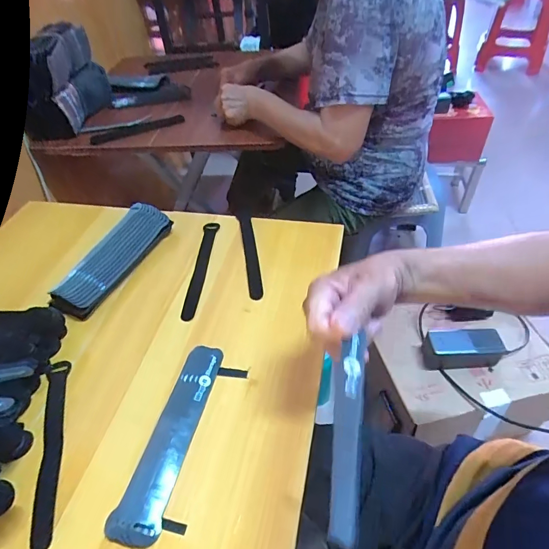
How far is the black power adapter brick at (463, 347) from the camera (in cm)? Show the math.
Endpoints: (420, 351), (505, 346)
Physical span ≈ 15.8 cm
Span in pixels = √((505 - 420)² + (351 - 346)²) = 85 px
Focal length ≈ 390 px
Depth = focal length · physical span / span in pixels = 390 · 15.8 / 85 = 72.5 cm
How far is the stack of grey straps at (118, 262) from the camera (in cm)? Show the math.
Endpoints: (159, 210), (60, 311)
Physical span ≈ 20.8 cm
Span in pixels = √((159 - 60)² + (311 - 210)²) = 141 px
Depth = focal length · physical span / span in pixels = 390 · 20.8 / 141 = 57.5 cm
